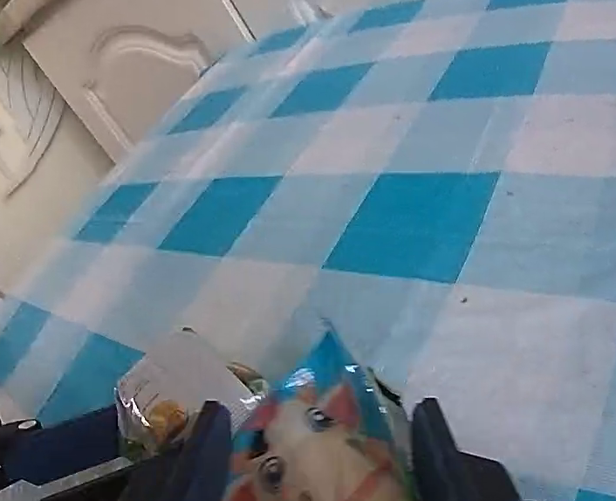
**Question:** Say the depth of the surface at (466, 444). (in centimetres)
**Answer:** 12.8 centimetres.

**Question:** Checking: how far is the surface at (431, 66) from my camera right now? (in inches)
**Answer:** 11.2 inches.

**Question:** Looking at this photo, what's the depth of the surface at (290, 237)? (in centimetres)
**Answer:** 22.8 centimetres.

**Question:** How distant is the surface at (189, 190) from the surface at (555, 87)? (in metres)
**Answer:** 0.206 metres.

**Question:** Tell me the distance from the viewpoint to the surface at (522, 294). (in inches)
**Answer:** 6.0 inches.

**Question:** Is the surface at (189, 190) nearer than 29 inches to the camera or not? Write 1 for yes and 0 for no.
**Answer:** 1

